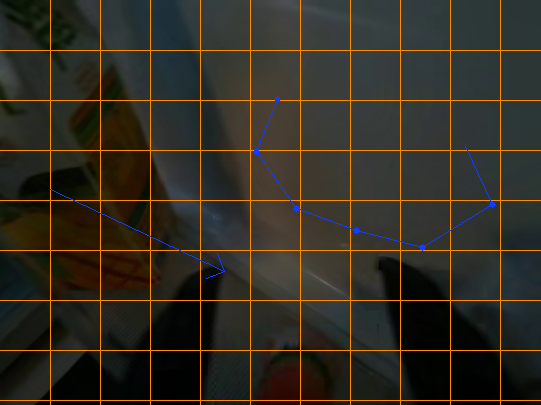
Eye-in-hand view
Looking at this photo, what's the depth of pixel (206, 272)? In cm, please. 10.8 cm
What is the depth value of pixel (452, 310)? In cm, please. 8.3 cm
